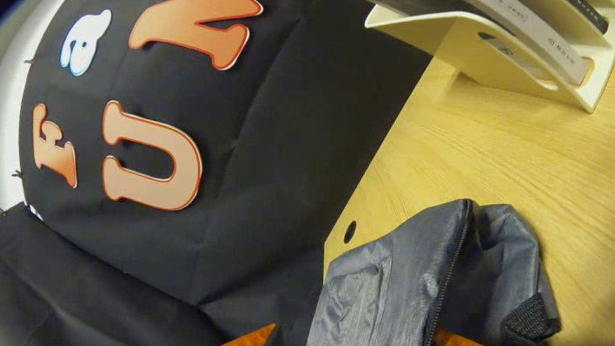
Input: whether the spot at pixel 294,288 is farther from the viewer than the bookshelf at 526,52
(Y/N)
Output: Y.
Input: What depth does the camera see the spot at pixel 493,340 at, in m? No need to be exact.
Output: Close to 0.12 m.
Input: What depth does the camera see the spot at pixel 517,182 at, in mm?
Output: 206 mm, roughly.
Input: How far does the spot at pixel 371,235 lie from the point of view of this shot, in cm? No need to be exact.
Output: Approximately 47 cm.
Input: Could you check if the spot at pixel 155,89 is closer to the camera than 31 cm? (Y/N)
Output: N.
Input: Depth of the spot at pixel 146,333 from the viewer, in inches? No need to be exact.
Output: About 28 in from the camera.
